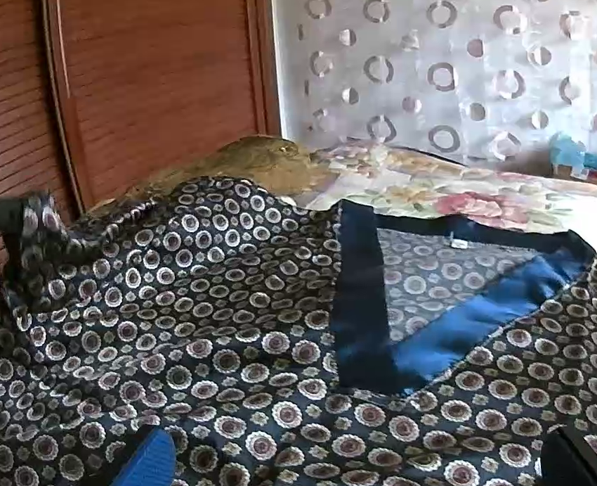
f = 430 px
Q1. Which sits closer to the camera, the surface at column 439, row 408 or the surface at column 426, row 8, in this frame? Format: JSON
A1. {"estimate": "surface at column 439, row 408"}

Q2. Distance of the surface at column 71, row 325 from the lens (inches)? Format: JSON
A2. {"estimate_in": 11.8}

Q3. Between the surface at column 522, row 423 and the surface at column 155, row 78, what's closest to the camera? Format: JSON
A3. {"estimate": "surface at column 522, row 423"}

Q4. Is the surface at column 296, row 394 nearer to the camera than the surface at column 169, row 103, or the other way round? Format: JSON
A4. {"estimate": "surface at column 296, row 394"}

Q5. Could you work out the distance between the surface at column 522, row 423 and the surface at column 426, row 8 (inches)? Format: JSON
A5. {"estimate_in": 79.5}

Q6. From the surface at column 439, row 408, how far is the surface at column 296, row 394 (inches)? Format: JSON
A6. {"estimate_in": 3.0}

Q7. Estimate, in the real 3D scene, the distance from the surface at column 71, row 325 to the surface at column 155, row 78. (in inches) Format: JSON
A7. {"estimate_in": 34.0}

